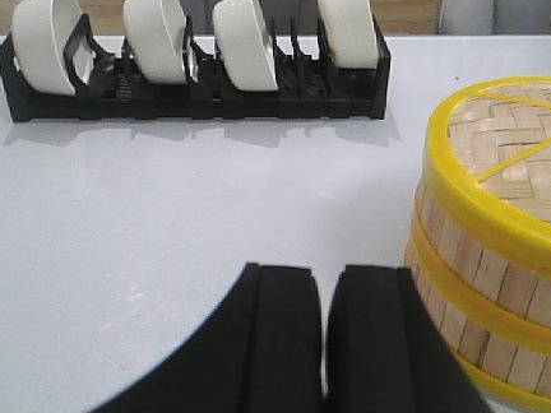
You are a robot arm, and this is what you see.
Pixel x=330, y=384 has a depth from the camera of 3.5 inches.
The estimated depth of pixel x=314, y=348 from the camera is 3.5 inches.
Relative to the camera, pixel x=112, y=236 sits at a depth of 21.4 inches.
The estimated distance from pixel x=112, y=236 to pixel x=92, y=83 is 8.9 inches.
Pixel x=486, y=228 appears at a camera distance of 14.1 inches.
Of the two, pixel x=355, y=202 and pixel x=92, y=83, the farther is pixel x=92, y=83.
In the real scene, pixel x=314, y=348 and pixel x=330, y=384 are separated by 0.2 inches, point to point.
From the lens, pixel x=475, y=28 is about 38.2 inches away.
